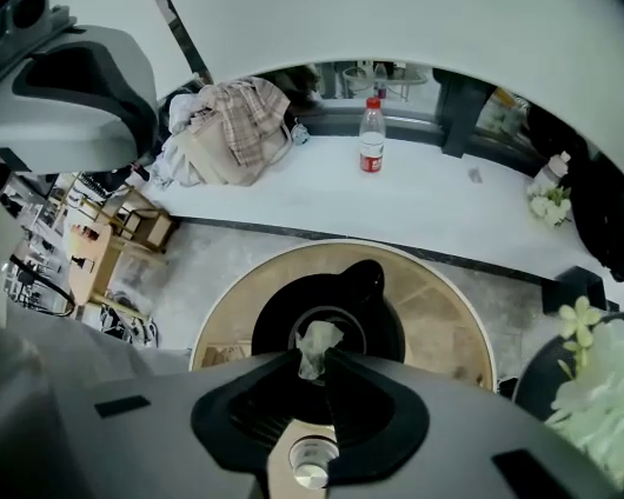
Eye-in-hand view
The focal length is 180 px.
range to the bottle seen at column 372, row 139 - 40 cm
